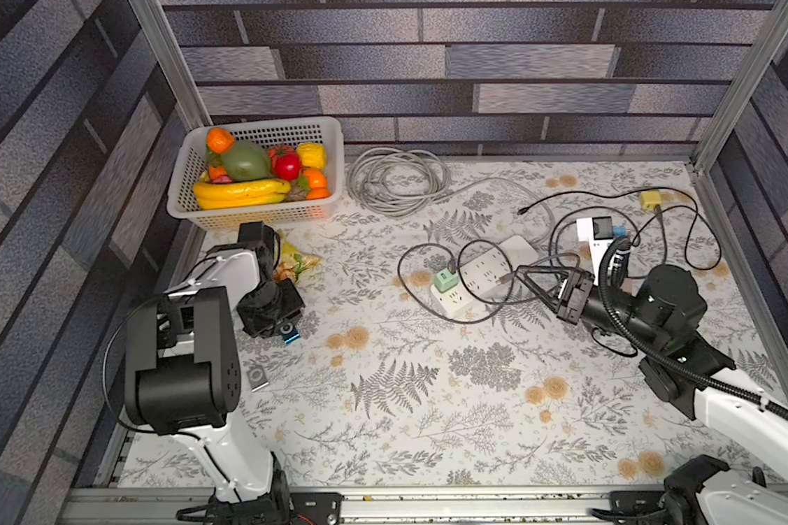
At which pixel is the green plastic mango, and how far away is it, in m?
(245, 161), 1.101 m
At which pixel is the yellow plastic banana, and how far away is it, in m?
(215, 194), 1.074 m
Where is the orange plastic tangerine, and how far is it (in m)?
(221, 140), 1.107 m
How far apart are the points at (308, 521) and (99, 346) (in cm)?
44.6
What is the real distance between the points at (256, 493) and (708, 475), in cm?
57.7
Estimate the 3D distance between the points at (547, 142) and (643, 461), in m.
0.72
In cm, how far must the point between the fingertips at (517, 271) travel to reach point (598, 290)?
11.3
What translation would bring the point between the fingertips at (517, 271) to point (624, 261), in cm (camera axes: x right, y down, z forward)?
14.2, -1.7, -2.6
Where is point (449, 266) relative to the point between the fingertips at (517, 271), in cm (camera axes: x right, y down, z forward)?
-9.0, 1.9, 21.8
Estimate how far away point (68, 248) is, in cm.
77.0
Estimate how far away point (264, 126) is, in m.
1.17
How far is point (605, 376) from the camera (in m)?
0.90
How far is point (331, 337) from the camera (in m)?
0.94
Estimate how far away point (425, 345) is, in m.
0.93
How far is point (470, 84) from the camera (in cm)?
112.3
